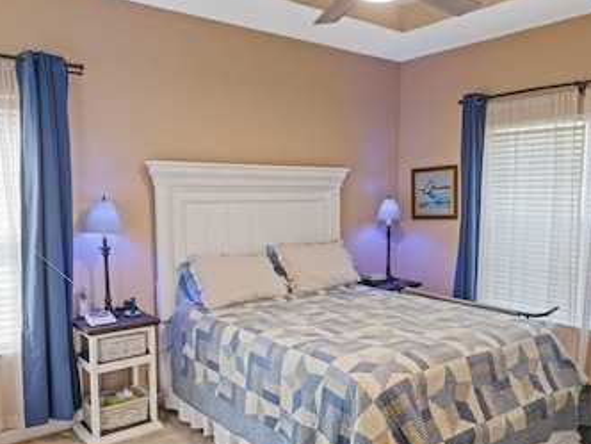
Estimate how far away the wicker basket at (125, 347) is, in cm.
326.5
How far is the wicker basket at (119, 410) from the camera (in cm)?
333.0
